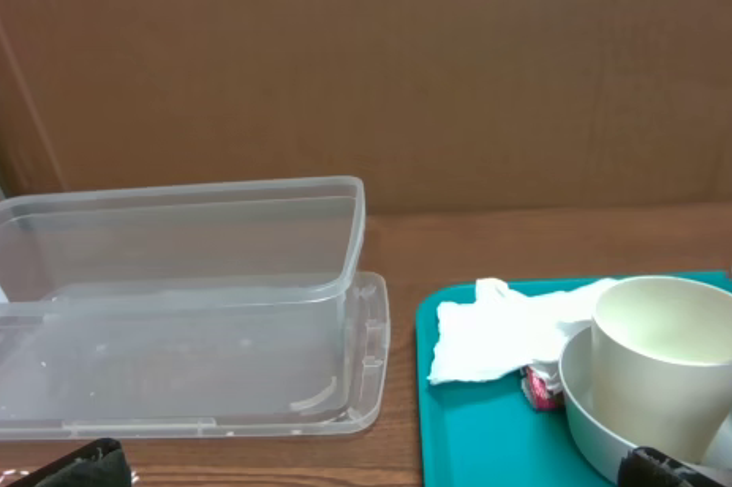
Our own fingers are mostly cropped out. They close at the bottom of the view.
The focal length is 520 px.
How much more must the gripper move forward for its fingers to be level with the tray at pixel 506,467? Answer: 5.6 inches.
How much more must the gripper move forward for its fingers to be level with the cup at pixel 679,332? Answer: 6.2 inches.
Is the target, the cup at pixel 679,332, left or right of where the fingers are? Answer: Right.
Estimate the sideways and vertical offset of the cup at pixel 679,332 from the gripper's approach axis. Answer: Right 6.2 inches, down 2.6 inches.
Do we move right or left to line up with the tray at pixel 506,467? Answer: Right.
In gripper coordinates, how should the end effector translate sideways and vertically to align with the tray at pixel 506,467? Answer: Right 2.9 inches, down 5.7 inches.
